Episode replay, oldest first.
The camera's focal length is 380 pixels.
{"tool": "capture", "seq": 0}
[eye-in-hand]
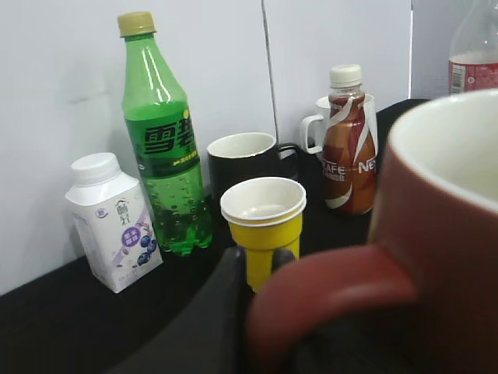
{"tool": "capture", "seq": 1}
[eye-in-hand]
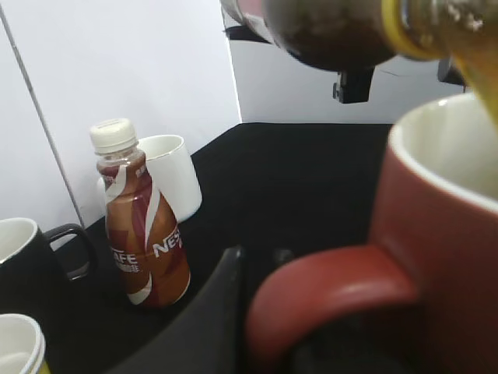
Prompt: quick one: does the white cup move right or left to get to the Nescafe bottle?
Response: right

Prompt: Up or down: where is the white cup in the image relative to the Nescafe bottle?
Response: down

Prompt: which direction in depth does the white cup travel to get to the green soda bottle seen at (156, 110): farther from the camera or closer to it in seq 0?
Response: closer

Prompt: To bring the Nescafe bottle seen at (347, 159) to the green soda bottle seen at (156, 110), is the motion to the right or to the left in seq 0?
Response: left

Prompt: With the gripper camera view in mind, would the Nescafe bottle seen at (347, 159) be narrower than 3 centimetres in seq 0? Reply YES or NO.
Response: NO

